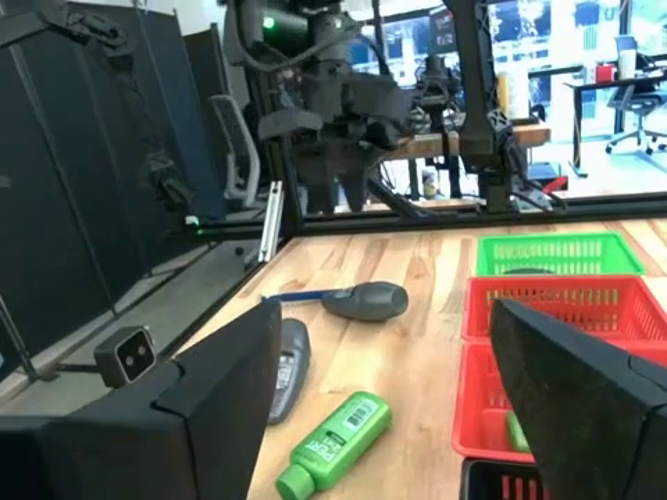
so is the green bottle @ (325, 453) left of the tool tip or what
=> Yes.
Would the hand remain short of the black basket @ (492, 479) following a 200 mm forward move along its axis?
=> No.
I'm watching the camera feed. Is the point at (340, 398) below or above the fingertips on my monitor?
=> The point at (340, 398) appears below the fingertips in the 2D image.
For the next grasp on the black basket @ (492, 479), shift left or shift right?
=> I'd say right.
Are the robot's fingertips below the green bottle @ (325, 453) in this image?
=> No.
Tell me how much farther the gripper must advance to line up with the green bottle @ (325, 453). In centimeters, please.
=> Something like 14.2 cm.
